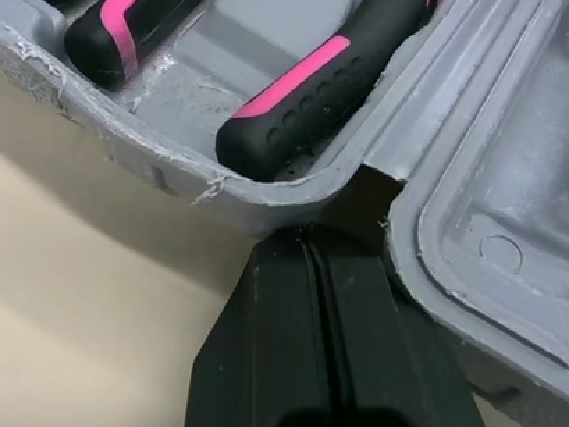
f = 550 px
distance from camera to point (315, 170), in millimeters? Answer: 82
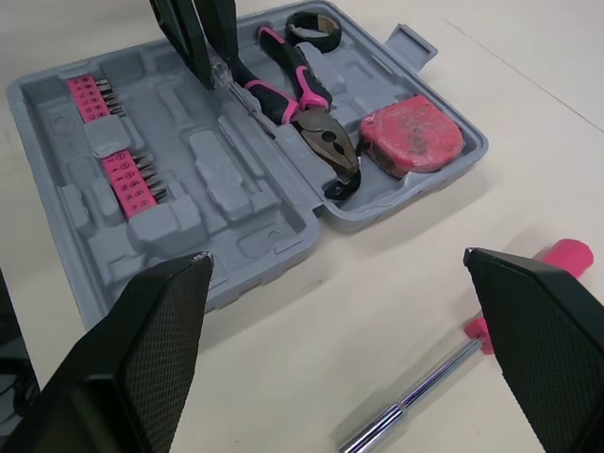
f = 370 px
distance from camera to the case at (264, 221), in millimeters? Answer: 208
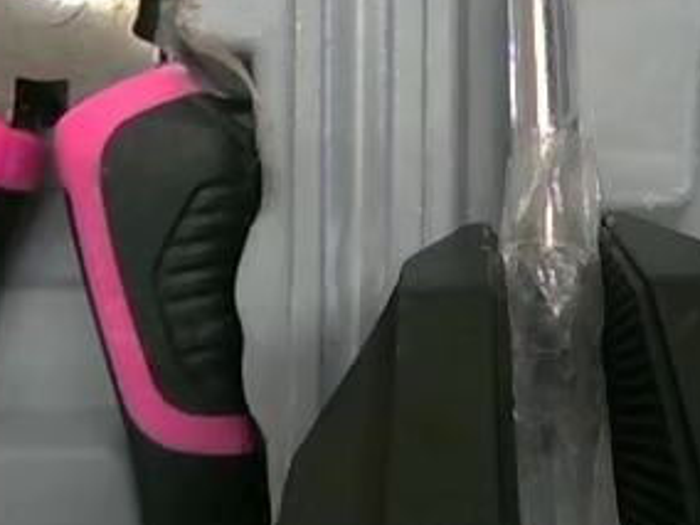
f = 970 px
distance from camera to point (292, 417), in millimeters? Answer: 107
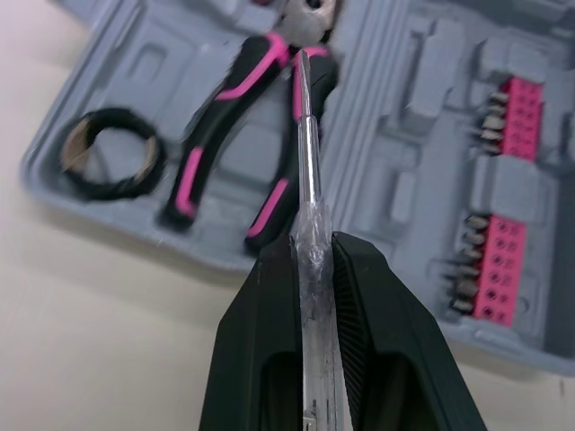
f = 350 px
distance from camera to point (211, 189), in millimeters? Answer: 151
